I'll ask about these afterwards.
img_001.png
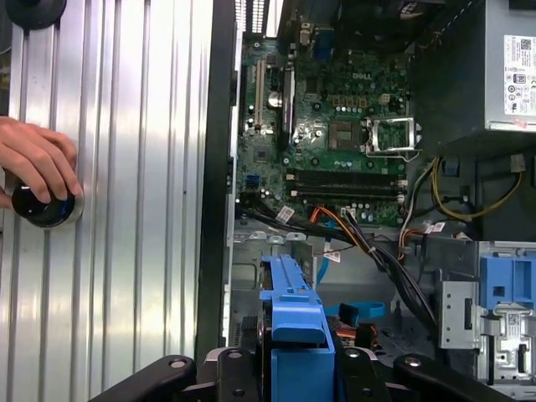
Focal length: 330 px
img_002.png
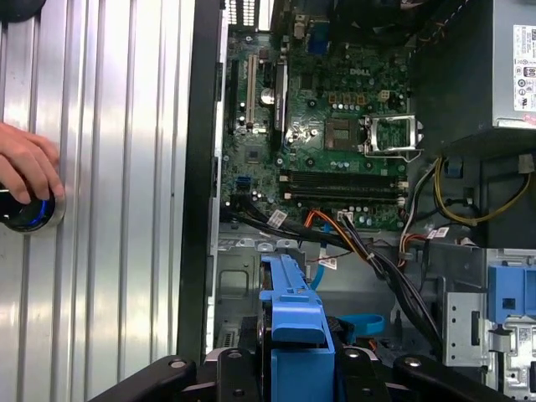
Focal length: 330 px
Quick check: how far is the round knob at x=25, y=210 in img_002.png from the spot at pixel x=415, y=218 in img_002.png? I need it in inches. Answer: about 18.1 inches
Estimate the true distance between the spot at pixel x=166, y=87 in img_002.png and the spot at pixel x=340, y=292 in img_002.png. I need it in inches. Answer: about 13.7 inches
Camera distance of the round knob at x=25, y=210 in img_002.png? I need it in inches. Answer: about 14.4 inches
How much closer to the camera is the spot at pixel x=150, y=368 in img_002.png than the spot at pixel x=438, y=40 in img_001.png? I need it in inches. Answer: 11.3 inches
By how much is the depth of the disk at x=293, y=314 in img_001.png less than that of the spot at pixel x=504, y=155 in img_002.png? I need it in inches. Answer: 10.3 inches
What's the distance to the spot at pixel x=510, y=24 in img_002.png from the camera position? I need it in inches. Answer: about 11.4 inches
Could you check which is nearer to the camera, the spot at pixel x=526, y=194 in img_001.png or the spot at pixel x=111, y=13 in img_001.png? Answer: the spot at pixel x=526, y=194 in img_001.png
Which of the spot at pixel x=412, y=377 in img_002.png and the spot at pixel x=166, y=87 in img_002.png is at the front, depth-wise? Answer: the spot at pixel x=412, y=377 in img_002.png
